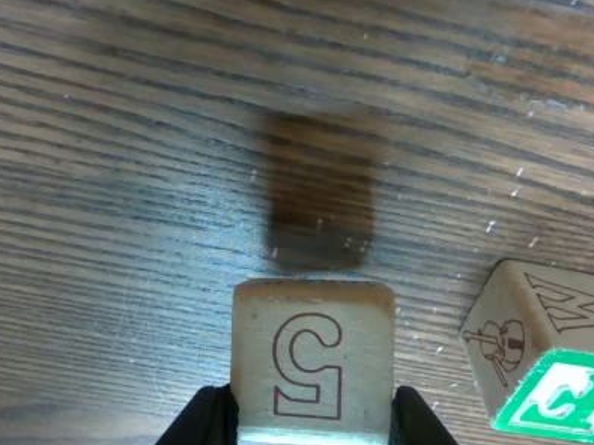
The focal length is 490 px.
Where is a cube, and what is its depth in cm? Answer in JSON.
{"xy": [313, 326], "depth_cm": 9.2}
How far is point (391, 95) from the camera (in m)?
0.101
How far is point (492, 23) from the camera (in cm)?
9.2
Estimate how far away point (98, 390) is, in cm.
15.9
